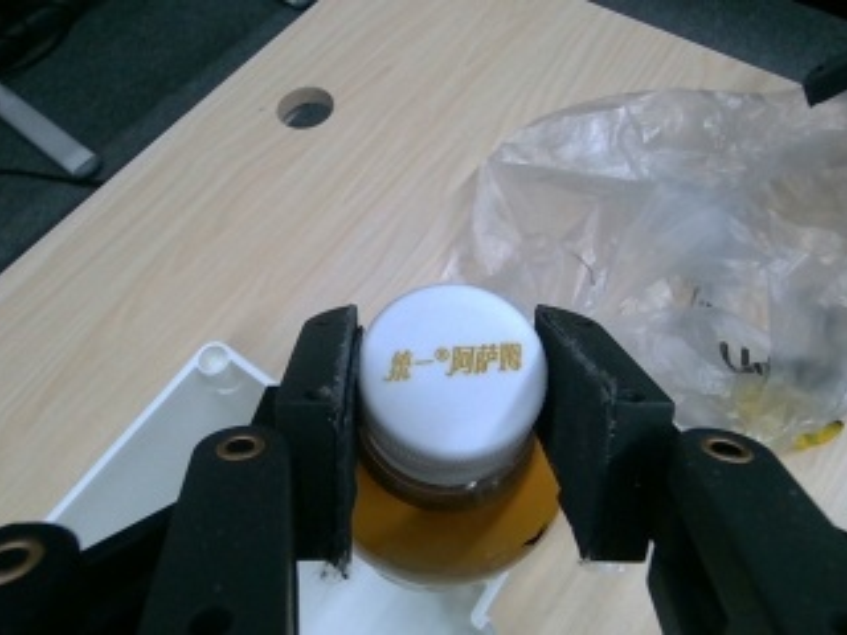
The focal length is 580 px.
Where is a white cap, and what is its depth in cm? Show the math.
Pixel: (453, 355)
Opposite edges: (453, 287), (453, 485)
Size in the image = 485 - 287 = 198 px
Actual size ≈ 3.1 cm
Depth = focal length × actual size / size in the image = 580 × 3.1 / 198 = 9.1 cm
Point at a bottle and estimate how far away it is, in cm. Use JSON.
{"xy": [456, 482], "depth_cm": 8.5}
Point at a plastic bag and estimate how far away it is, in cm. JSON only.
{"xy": [676, 215], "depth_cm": 38.5}
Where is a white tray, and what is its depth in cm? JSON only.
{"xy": [207, 400], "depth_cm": 33.3}
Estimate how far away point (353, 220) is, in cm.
44.0
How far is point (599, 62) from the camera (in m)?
0.496
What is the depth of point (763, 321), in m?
0.339
